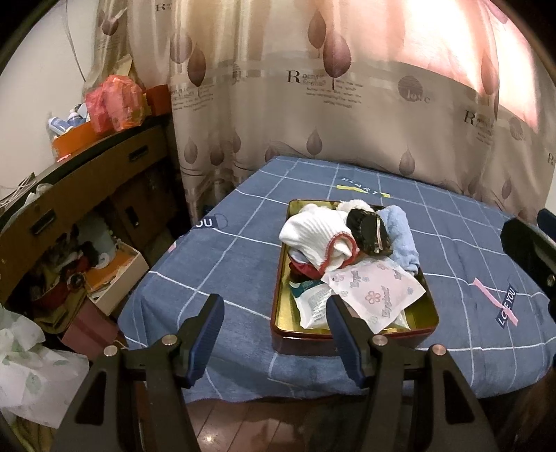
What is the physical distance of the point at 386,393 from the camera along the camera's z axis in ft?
0.150

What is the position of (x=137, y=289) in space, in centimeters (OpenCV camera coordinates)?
(-21.1, 7.6, 27.4)

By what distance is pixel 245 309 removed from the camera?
0.798ft

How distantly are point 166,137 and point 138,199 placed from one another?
0.273 meters

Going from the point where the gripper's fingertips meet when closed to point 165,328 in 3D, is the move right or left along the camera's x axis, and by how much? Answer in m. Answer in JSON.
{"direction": "left", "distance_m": 0.143}

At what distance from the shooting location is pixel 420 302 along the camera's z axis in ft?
0.647

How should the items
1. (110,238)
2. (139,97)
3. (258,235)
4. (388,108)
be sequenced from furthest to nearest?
1. (110,238)
2. (139,97)
3. (388,108)
4. (258,235)

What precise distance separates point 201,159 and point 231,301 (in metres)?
0.595

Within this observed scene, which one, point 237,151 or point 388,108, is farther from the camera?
point 237,151

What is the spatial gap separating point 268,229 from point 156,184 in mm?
641

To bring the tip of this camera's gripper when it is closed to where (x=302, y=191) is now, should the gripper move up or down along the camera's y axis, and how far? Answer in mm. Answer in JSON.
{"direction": "up", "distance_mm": 145}

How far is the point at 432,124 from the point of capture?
0.417m

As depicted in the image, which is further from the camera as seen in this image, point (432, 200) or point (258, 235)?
point (432, 200)

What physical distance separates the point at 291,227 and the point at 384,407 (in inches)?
8.68

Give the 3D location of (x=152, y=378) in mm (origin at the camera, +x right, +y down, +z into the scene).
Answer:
(-40, 46, 51)

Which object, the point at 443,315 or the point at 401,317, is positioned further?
the point at 443,315

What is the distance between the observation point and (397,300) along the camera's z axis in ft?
0.567

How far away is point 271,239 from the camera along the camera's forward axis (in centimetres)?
35.0

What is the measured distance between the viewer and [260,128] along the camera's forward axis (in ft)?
2.021

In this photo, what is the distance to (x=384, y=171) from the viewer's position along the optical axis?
561 millimetres

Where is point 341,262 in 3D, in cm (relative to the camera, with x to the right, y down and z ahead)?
(7.1, 2.4, 21.8)

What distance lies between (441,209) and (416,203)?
0.081 metres

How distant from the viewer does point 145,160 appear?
644 mm

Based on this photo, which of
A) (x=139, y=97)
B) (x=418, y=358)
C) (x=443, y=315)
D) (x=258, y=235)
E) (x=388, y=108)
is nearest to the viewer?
(x=418, y=358)

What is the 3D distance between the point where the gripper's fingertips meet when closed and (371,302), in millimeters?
98

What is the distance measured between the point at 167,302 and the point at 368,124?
628 millimetres

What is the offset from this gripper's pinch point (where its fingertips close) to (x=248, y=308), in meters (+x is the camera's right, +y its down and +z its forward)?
(-0.031, 0.047, 0.114)
